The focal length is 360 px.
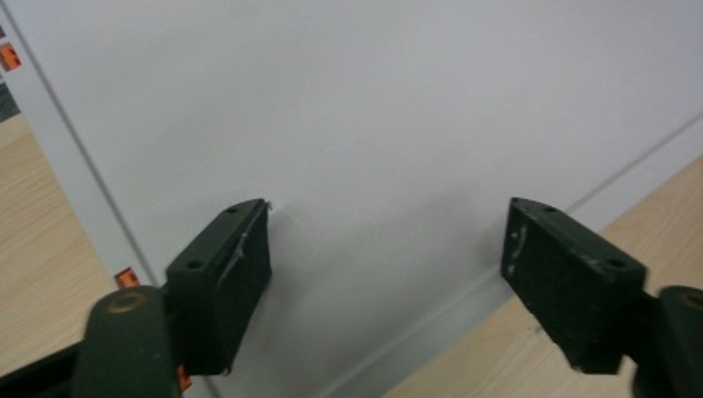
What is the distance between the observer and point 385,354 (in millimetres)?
92

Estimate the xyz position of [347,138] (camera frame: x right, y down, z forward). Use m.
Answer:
(-0.001, -0.019, 0.115)

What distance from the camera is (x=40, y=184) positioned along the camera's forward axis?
27.1 centimetres

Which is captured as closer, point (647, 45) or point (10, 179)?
point (647, 45)

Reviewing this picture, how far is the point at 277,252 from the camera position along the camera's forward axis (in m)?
0.101

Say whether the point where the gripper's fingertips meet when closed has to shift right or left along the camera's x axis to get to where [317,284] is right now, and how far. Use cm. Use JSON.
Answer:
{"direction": "left", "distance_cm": 1.9}

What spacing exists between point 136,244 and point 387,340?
7.0 cm

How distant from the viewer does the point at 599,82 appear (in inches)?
5.17

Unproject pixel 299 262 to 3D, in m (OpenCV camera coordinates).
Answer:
(-0.015, 0.018, 0.100)

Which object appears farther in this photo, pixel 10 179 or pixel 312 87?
pixel 10 179

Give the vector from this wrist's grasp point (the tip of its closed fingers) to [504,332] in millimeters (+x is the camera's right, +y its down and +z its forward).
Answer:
(105, 92, 155)

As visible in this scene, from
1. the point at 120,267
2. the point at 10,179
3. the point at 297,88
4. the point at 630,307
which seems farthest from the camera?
the point at 10,179

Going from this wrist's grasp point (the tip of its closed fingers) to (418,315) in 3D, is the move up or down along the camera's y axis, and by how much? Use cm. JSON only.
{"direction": "down", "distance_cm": 2.3}

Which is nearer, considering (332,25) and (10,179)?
(332,25)

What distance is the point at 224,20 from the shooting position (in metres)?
0.135

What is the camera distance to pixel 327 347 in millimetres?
93

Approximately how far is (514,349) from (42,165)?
1.265 ft

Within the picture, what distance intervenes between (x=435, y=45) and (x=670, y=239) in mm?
298

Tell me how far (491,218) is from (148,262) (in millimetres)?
94

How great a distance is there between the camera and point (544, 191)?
0.336 ft

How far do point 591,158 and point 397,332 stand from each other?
7.7 centimetres

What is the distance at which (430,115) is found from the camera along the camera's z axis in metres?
0.117

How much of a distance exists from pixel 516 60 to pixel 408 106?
0.052 m

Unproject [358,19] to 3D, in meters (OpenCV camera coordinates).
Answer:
(0.003, -0.069, 0.138)

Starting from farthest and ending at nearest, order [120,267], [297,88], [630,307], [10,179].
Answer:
[10,179] → [297,88] → [120,267] → [630,307]

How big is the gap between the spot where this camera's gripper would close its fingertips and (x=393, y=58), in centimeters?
5.9

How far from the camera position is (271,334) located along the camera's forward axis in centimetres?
9.4
